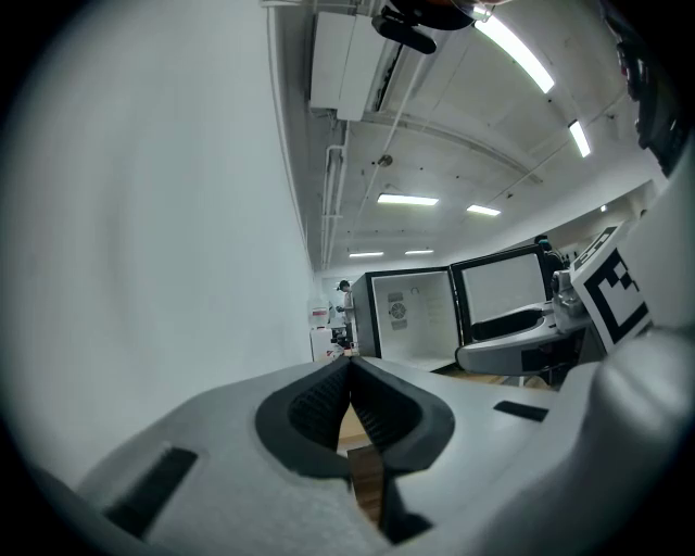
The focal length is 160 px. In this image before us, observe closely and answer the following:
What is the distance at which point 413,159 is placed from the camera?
8.669 ft

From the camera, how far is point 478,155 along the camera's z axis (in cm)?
235.6

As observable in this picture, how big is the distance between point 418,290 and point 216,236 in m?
0.905

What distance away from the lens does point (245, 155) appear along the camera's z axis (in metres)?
0.397

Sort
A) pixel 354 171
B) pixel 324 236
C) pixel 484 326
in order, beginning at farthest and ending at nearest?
pixel 324 236, pixel 354 171, pixel 484 326

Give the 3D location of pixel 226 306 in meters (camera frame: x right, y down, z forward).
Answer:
(-0.268, 0.066, 0.308)

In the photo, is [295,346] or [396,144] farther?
[396,144]

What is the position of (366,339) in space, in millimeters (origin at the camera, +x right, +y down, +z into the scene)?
(79, 278, 697)

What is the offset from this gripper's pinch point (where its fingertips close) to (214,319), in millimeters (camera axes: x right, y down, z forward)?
(-266, 30, 149)

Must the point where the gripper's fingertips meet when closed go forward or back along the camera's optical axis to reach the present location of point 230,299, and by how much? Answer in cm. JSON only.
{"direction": "forward", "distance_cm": 22.2}

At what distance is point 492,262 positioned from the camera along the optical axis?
55.0cm

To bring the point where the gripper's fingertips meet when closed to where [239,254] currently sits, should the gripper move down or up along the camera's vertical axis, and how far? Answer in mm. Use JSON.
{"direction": "up", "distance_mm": 114}

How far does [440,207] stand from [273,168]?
194.46 inches

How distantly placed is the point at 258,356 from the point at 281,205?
89.8 cm

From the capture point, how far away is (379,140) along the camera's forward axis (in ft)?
7.287

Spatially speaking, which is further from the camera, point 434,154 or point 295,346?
point 434,154

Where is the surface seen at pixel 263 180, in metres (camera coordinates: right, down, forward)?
(-0.359, -0.406, 0.588)

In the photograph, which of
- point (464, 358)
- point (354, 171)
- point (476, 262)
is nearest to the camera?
point (464, 358)

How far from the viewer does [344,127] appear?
136.6 centimetres

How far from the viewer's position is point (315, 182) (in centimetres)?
290.7

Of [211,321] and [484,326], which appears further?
[211,321]

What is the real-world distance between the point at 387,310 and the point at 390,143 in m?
2.901

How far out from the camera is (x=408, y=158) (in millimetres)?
2621

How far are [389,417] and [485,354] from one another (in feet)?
0.350

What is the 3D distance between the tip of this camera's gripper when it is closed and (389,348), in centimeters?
77.5

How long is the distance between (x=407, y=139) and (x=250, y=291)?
126.92 inches

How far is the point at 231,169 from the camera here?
0.327 meters
